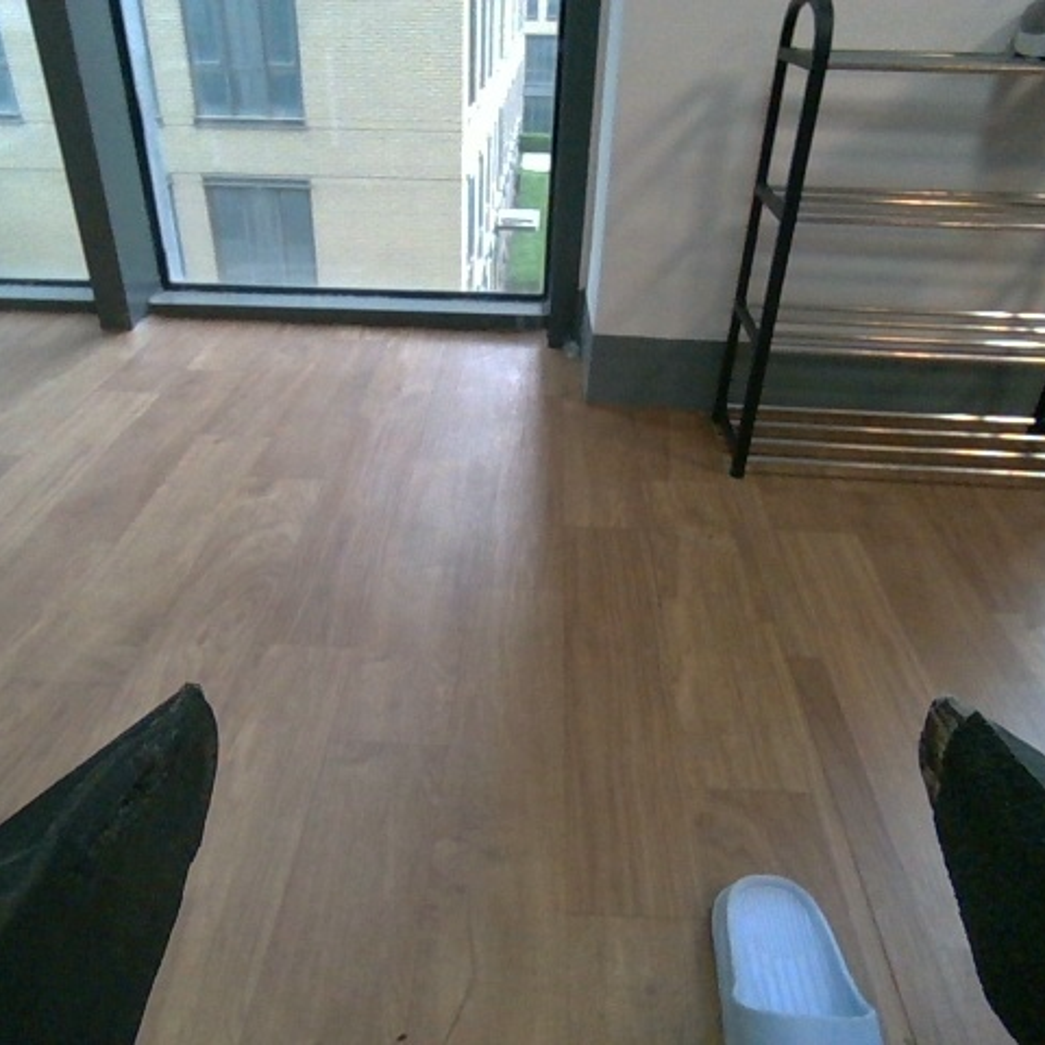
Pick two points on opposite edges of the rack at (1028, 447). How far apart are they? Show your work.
True size ≈ 52.4 cm
Edges: (925, 475), (1002, 55)
Size in pixels = √((1002 - 925)² + (475 - 55)²) = 427 px
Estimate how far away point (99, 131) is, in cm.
151.9
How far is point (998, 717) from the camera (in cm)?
79.7
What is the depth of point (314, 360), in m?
1.51
